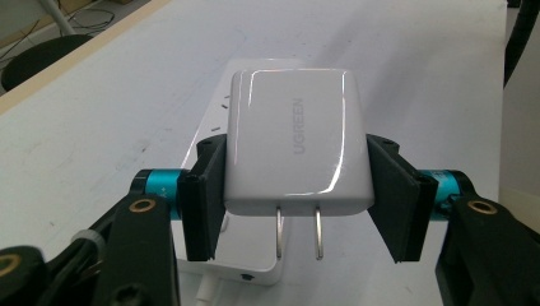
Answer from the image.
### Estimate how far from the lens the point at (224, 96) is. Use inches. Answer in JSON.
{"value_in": 10.4}

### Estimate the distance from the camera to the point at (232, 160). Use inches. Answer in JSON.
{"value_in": 3.2}

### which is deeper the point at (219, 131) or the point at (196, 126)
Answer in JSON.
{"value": "point at (196, 126)"}

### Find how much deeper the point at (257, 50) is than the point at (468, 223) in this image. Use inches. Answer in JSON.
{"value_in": 12.0}

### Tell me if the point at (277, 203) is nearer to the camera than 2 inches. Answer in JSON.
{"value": false}

